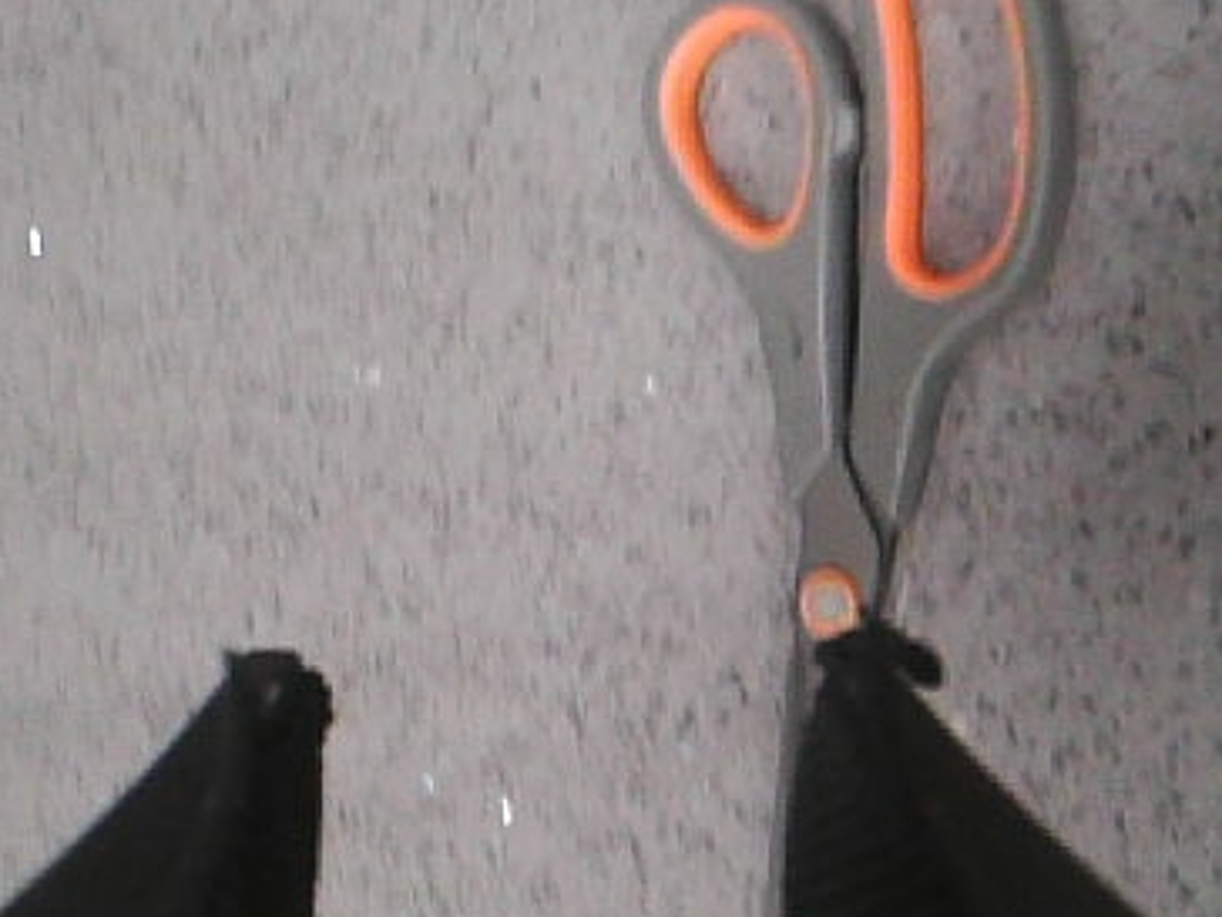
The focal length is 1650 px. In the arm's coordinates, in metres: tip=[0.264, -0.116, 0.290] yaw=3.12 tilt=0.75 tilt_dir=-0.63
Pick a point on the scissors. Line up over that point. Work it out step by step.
Scissors: at (871, 327)
Spot straight below the gripper: (1201, 583)
Gap right in the image ~ -0.051 m
Gap up in the image ~ 0.038 m
Image right, in the arm's axes = (cos(yaw), sin(yaw)) = (cos(3.12), sin(3.12)) = (-1.000, 0.022)
Image up, in the arm's axes = (-sin(yaw), cos(yaw)) = (-0.022, -1.000)
Move = gap right * image right + gap up * image up = -0.051 * (-1.000, 0.022) + 0.038 * (-0.022, -1.000) = (0.050, -0.039) m
New position = tip + move = (0.264, -0.116) + (0.050, -0.039) = (0.314, -0.155) m
Distance to move = sqrt(0.050**2 + (-0.039)**2) = 0.063 m
Lined up before the move (within 0.02 m)? 0.063 >= 0.02, so no
